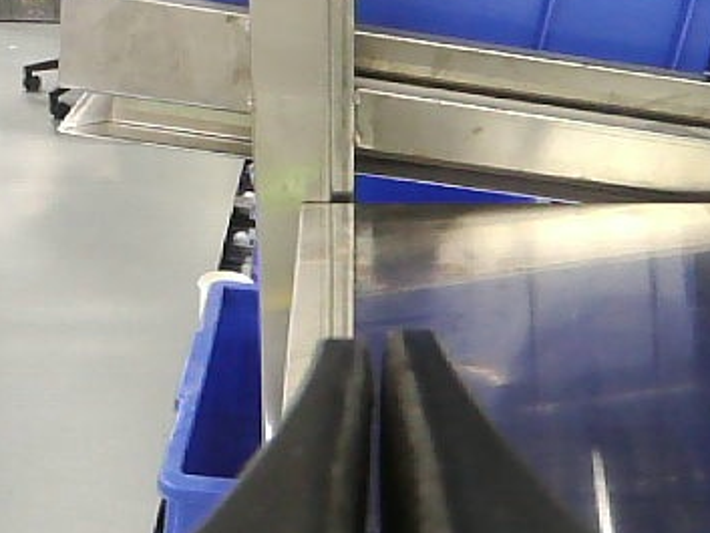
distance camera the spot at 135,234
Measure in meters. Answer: The spot at 135,234 sits about 2.606 meters away.
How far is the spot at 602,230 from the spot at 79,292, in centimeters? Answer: They're about 190.0 centimeters apart.
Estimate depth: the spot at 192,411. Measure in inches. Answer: About 40.5 inches.
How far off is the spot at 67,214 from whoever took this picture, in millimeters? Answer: Close to 2711 millimeters.
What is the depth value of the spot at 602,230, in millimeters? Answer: About 600 millimeters from the camera.
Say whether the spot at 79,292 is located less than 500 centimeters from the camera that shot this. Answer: Yep.
